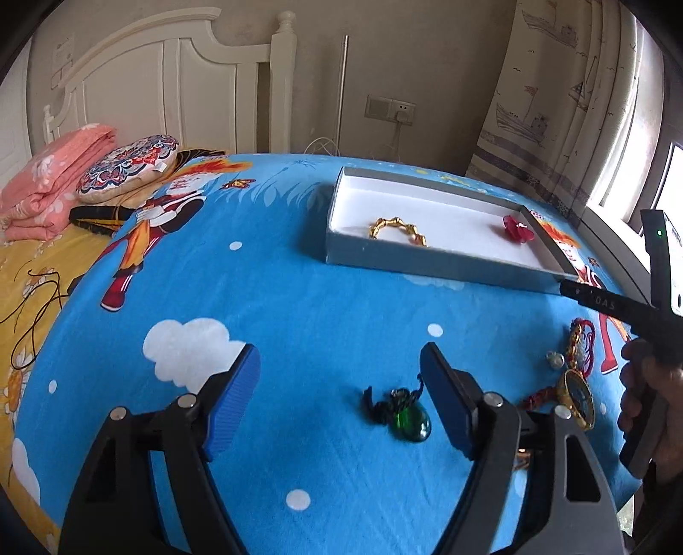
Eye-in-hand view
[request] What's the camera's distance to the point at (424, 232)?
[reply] around 28.5 centimeters
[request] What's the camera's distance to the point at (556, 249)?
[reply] around 26.0 centimeters
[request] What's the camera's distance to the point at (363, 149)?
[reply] around 89.7 centimeters
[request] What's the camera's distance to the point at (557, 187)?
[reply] around 46.4 centimeters
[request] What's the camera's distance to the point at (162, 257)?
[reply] around 22.2 centimeters
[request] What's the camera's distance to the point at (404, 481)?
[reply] around 11.1 centimeters
